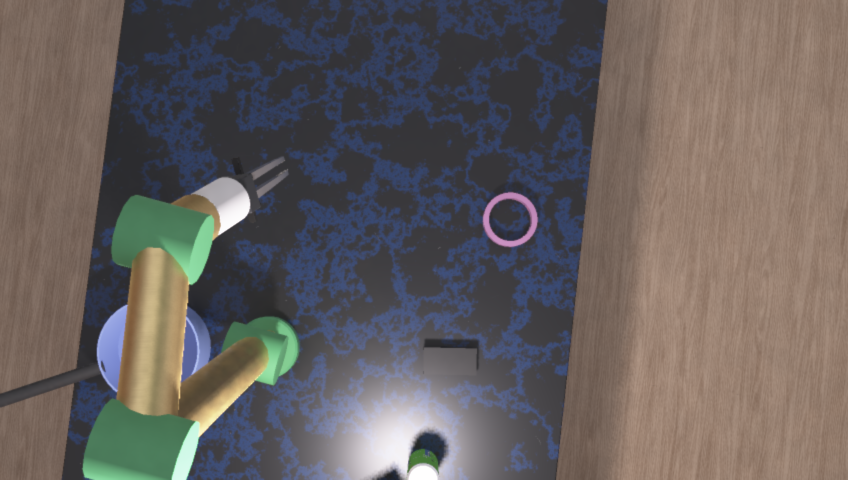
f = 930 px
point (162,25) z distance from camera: 1.7 m
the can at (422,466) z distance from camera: 1.5 m
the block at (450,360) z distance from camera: 1.6 m
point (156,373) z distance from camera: 0.9 m
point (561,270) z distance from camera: 1.6 m
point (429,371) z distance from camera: 1.6 m
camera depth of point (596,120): 2.3 m
